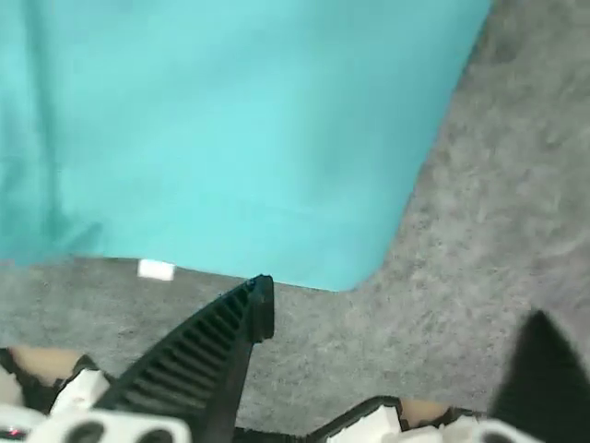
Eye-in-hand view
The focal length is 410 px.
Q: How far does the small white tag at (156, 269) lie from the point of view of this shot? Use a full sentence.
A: The camera depth at the small white tag at (156, 269) is 19.8 cm.
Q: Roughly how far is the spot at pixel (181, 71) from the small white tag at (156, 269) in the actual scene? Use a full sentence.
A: A string stretched from the spot at pixel (181, 71) to the small white tag at (156, 269) would measure 9.3 cm.
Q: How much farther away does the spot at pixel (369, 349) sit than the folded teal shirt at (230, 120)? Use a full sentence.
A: The spot at pixel (369, 349) sits deeper in the scene than the folded teal shirt at (230, 120), by 7.0 cm.
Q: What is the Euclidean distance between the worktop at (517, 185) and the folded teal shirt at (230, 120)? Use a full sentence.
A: The direct distance between the worktop at (517, 185) and the folded teal shirt at (230, 120) works out to 12.6 cm.
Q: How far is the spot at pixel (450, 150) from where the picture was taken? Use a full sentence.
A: The spot at pixel (450, 150) is at a depth of 17.3 cm.
